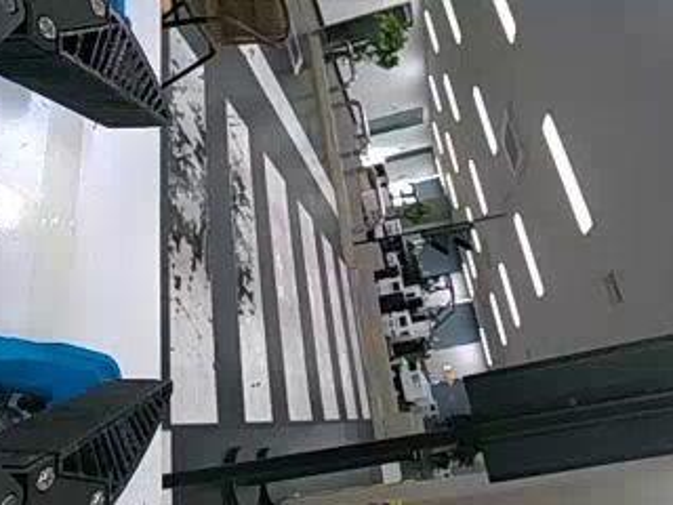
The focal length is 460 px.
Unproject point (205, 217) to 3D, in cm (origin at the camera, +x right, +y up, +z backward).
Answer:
(-74.2, 19.6, -258.0)

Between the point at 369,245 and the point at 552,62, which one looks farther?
the point at 369,245

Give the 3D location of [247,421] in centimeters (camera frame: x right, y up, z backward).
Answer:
(-49.9, -94.7, -255.2)

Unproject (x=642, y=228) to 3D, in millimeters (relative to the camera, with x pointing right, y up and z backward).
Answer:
(2238, 177, -3311)

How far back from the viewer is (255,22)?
212.7 centimetres

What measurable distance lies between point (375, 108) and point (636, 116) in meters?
5.52

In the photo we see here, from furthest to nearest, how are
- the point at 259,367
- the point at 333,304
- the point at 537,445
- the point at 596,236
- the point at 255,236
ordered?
the point at 333,304 → the point at 596,236 → the point at 255,236 → the point at 259,367 → the point at 537,445

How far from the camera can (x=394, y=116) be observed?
789.9 centimetres

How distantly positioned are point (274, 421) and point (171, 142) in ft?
5.97

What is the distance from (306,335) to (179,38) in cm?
250.5

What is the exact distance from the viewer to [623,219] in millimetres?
3586

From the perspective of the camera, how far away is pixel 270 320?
3.25 meters

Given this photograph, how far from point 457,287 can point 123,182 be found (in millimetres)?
9167

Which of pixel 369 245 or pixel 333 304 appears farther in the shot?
pixel 369 245

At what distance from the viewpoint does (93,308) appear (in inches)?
19.62

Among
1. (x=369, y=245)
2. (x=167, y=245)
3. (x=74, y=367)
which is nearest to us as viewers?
(x=74, y=367)

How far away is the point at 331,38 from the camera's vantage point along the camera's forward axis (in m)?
8.10

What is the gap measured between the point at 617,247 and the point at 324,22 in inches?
253.39

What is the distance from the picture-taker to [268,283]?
3379 mm

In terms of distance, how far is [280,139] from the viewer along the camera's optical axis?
4739 mm

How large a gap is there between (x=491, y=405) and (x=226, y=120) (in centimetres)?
262.4

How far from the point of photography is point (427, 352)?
957.5cm

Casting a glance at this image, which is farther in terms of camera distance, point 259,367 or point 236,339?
point 259,367
